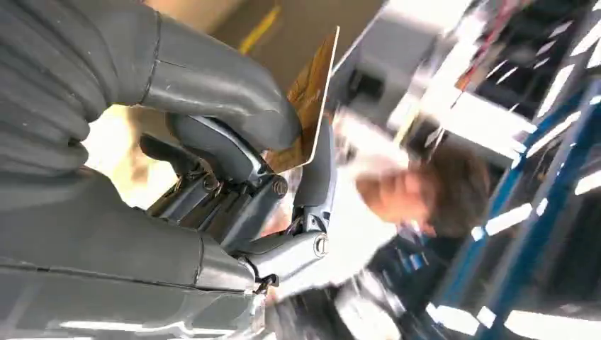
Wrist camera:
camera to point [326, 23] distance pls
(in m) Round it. Looks like 0.34 m.
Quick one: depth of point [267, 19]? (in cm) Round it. It's 39 cm away.
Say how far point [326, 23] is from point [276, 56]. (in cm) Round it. About 7 cm.
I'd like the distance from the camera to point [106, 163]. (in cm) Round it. Approximately 42 cm.
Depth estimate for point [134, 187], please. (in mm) 481 mm, roughly.
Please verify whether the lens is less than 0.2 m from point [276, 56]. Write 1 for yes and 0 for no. 0
